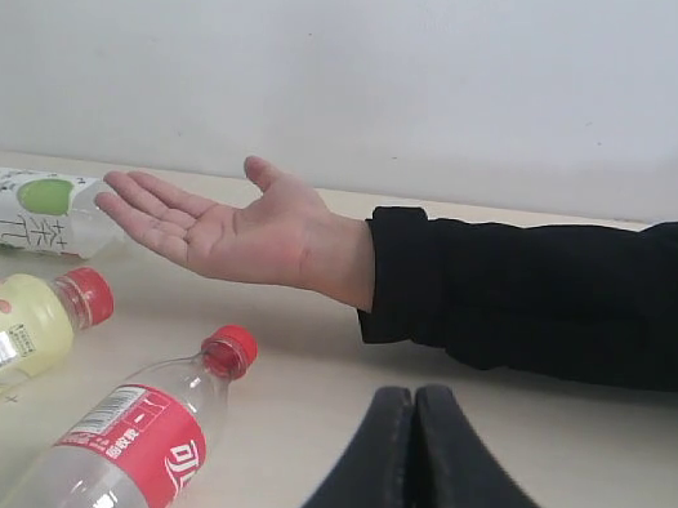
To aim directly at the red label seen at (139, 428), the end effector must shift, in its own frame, down.
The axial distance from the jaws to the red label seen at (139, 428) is 15.9 centimetres.
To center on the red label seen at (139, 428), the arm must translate left.
